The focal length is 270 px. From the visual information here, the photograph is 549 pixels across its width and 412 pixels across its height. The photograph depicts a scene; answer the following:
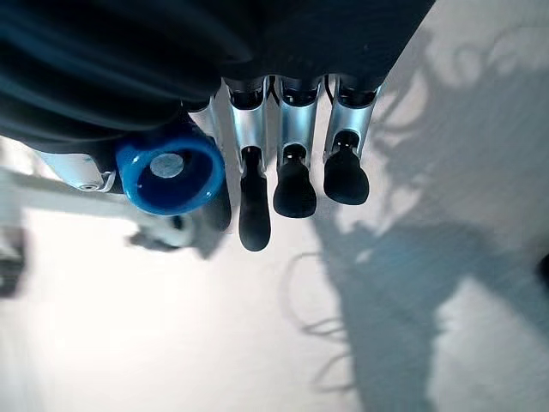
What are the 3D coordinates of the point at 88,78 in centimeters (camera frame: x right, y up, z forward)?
(-3.1, 2.5, 4.8)

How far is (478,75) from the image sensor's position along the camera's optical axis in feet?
1.173

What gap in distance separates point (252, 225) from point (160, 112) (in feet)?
0.220

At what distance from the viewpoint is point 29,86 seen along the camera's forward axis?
0.042 m

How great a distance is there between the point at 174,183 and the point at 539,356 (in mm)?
480

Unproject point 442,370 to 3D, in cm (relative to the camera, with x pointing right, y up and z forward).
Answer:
(24.8, -20.7, 37.3)

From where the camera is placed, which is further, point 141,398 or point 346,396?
point 141,398

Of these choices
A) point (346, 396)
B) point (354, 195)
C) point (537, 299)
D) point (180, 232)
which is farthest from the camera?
point (180, 232)

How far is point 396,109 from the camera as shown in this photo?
40.1 centimetres

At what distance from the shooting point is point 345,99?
11.8 cm

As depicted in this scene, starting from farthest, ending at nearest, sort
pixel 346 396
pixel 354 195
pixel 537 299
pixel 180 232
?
pixel 180 232, pixel 346 396, pixel 537 299, pixel 354 195

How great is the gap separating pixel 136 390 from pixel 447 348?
61.5cm

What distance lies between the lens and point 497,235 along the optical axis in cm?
35.6

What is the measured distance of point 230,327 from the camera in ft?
1.698

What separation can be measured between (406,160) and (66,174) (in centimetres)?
42.6

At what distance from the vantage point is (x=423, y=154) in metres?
0.392

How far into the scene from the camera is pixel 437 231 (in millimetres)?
384

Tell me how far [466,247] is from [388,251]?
97 millimetres

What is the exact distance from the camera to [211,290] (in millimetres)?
541

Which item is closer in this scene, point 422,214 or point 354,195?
point 354,195

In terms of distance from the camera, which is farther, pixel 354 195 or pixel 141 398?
pixel 141 398

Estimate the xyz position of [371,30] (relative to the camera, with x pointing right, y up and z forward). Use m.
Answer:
(0.029, 0.049, 0.071)

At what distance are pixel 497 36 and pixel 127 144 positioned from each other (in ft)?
1.576
